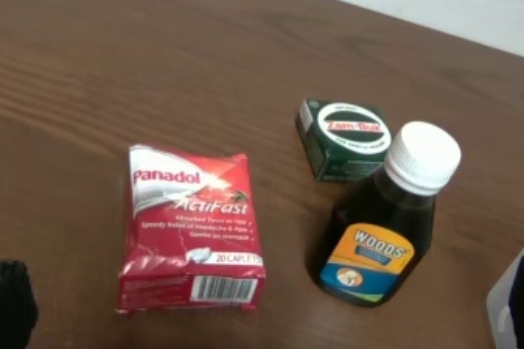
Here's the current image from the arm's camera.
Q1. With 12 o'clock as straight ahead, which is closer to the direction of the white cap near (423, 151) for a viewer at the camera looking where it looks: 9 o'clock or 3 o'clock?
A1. 3 o'clock.

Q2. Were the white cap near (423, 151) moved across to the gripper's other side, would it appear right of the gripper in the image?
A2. No.

